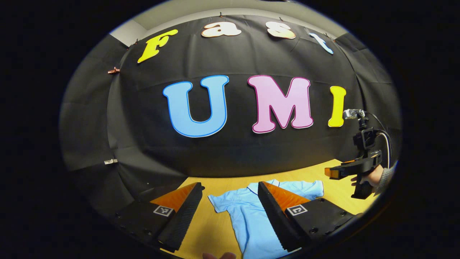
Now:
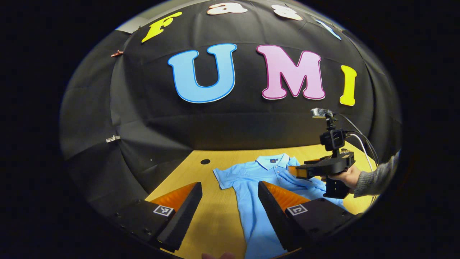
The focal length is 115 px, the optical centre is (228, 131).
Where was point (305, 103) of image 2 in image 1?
[293, 132]
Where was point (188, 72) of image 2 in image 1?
[182, 105]
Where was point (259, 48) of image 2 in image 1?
[250, 80]
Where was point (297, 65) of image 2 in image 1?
[286, 95]
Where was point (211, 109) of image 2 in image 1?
[205, 143]
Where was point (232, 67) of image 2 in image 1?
[224, 102]
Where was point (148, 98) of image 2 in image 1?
[144, 126]
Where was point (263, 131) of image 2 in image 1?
[254, 160]
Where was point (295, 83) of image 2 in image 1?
[284, 114]
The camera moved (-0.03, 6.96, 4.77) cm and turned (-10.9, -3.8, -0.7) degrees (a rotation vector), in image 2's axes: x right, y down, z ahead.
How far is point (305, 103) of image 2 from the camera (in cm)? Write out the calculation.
In image 1: (293, 132)
Lens distortion: too large to triangulate
Estimated depth ~ 46.1 cm
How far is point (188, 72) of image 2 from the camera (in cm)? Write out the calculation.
In image 1: (182, 105)
Lens distortion: too large to triangulate
Estimated depth ~ 45.0 cm
